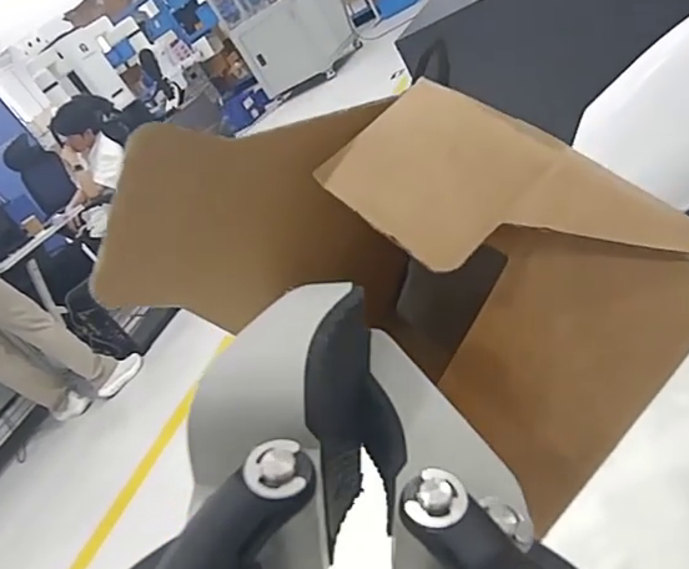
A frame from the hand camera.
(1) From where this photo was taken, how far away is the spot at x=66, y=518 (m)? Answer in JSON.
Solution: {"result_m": 2.1}
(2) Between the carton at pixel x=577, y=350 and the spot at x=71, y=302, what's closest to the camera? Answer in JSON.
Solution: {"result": "carton at pixel x=577, y=350"}
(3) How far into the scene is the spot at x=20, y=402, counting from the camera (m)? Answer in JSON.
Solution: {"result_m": 2.9}
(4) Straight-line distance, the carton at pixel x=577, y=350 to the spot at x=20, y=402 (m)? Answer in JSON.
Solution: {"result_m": 3.3}
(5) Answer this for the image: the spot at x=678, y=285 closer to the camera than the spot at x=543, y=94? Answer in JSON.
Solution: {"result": true}
